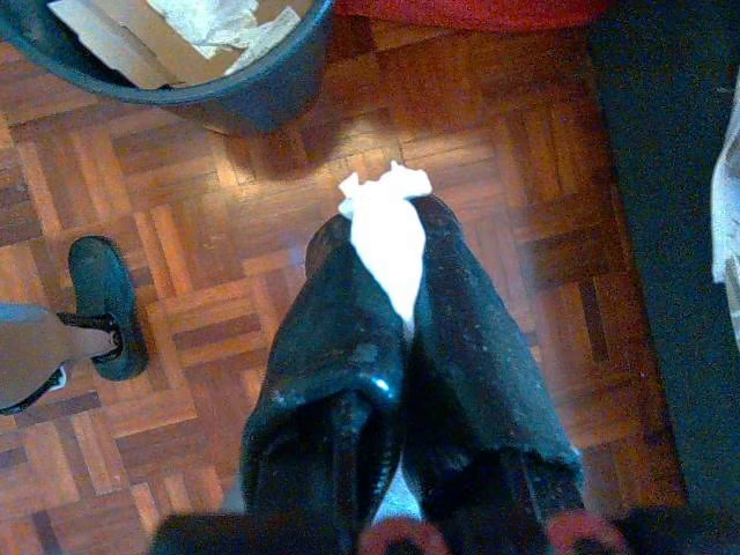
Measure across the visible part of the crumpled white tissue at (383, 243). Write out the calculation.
Physical span ≈ 1.0 cm
Edges: (350, 240), (424, 248)
Apparent span = √((424 − 350)² + (248 − 240)²) = 74 px
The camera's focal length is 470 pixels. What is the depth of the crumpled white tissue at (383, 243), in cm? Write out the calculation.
Depth = focal length × physical span / apparent span = 470 × 1.0 / 74 = 6.4 cm
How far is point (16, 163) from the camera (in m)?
0.618
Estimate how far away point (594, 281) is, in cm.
67.3
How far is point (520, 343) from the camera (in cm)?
6.4
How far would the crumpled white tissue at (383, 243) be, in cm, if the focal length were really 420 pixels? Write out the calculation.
Depth = focal length × physical span / apparent span = 420 × 1.0 / 74 = 5.7 cm
